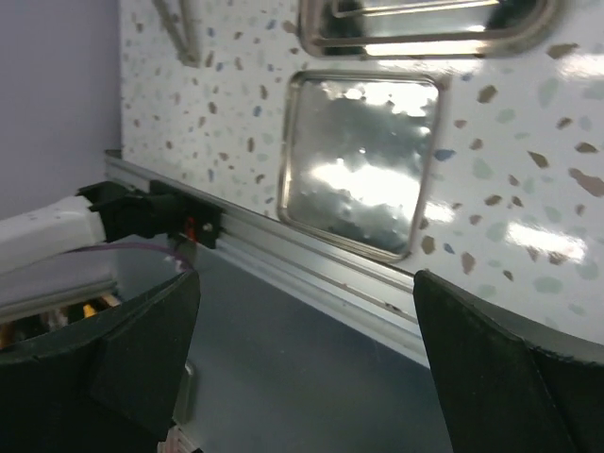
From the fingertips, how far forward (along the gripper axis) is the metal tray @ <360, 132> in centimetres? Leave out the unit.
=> 25.3
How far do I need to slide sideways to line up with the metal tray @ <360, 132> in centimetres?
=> right by 5.5
